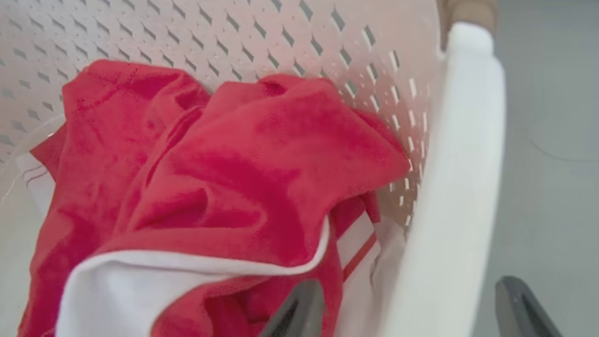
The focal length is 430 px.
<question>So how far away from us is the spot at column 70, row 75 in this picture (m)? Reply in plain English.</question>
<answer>In this image, the depth of the spot at column 70, row 75 is roughly 0.250 m.</answer>
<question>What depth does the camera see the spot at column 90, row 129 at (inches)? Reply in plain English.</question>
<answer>The spot at column 90, row 129 lies at roughly 9.4 in from the camera.</answer>
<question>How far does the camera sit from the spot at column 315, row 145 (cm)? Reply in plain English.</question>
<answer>The spot at column 315, row 145 sits 13.3 cm from the camera.</answer>
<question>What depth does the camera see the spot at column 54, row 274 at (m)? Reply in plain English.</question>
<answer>Looking through the camera, the spot at column 54, row 274 is about 0.198 m away.</answer>
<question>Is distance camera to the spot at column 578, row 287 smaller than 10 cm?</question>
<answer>No</answer>
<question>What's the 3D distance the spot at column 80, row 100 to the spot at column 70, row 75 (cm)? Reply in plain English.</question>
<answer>As the crow flies, the spot at column 80, row 100 to the spot at column 70, row 75 is 1.7 cm.</answer>
